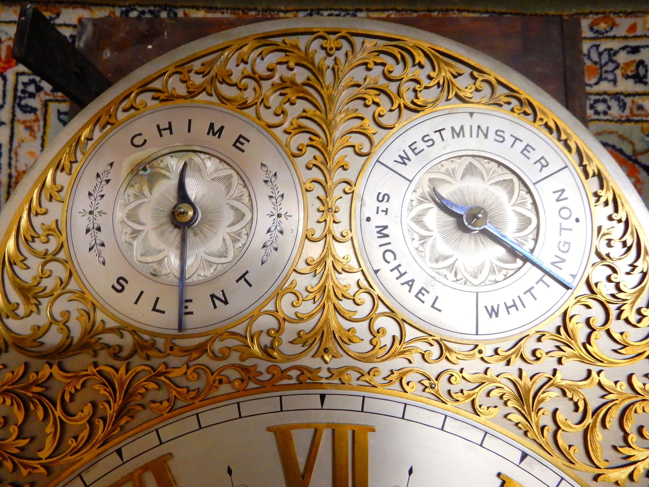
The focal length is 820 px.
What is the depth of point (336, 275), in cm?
26.3
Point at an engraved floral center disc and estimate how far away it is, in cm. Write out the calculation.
Position in the image: (206, 231)
Opposite edges: (119, 235), (249, 196)
Size in pixels = √((249 - 119)² + (235 - 196)²) = 136 px
Actual size ≈ 4.4 cm
Depth = focal length × actual size / size in pixels = 820 × 4.4 / 136 = 26.5 cm
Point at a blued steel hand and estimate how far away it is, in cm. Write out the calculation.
Position in the image: (184, 222)
Opposite edges: (180, 330), (186, 162)
Size in pixels = √((186 - 180)² + (330 - 162)²) = 168 px
Actual size ≈ 5.4 cm
Depth = focal length × actual size / size in pixels = 820 × 5.4 / 168 = 26.4 cm
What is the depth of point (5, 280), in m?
0.265
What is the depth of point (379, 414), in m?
0.253
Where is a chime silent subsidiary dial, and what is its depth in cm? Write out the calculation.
Position in the image: (217, 229)
Opposite edges: (75, 272), (291, 163)
Size in pixels = √((291 - 75)² + (272 - 163)²) = 242 px
Actual size ≈ 7.9 cm
Depth = focal length × actual size / size in pixels = 820 × 7.9 / 242 = 26.8 cm
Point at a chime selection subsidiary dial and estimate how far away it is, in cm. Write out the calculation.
Position in the image: (474, 224)
Opposite edges: (378, 148), (567, 298)
Size in pixels = √((567 - 378)² + (298 - 148)²) = 241 px
Actual size ≈ 7.8 cm
Depth = focal length × actual size / size in pixels = 820 × 7.8 / 241 = 26.5 cm
